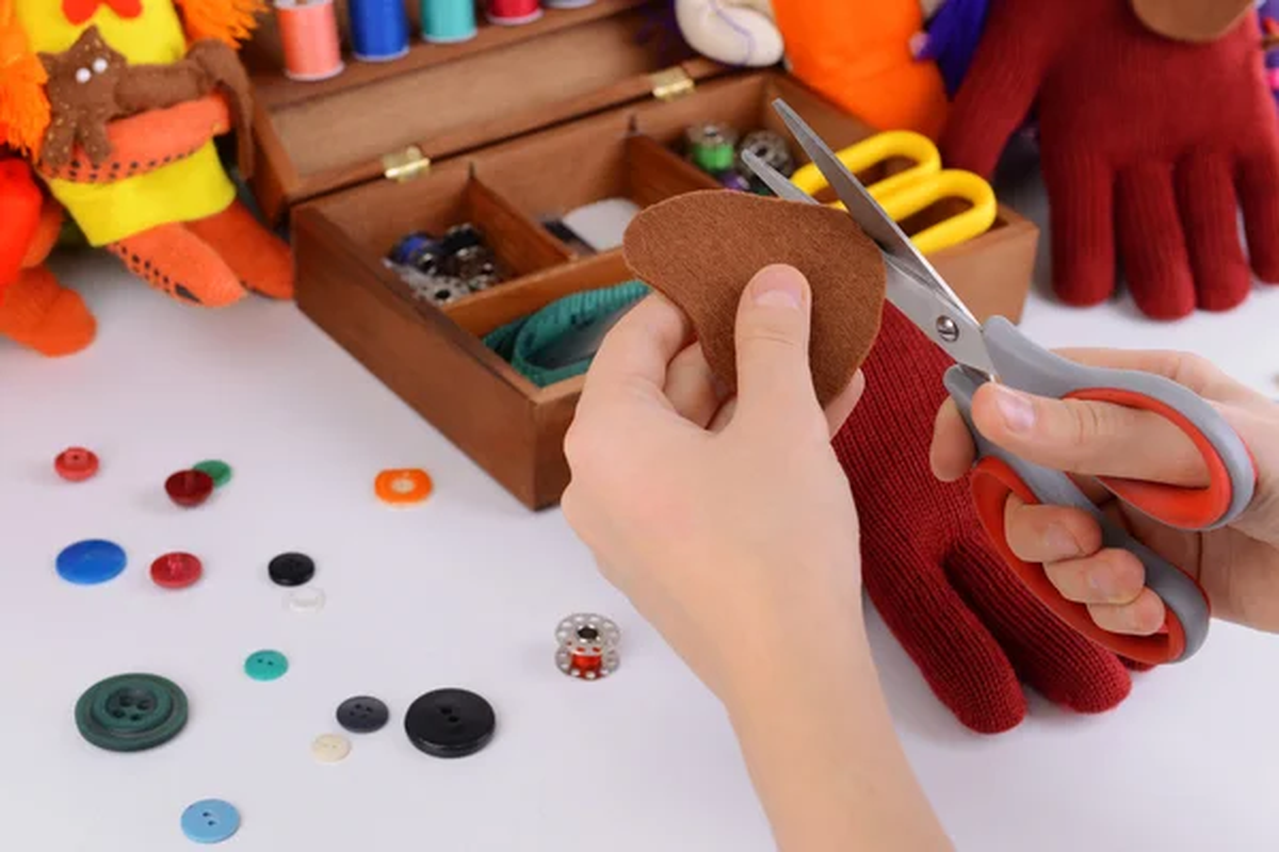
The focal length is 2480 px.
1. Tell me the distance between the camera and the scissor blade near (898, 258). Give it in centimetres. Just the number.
74.7
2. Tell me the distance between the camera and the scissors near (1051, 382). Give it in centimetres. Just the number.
69.9
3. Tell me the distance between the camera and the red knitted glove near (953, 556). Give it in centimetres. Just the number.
85.8
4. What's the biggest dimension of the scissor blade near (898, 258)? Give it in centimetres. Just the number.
10.4
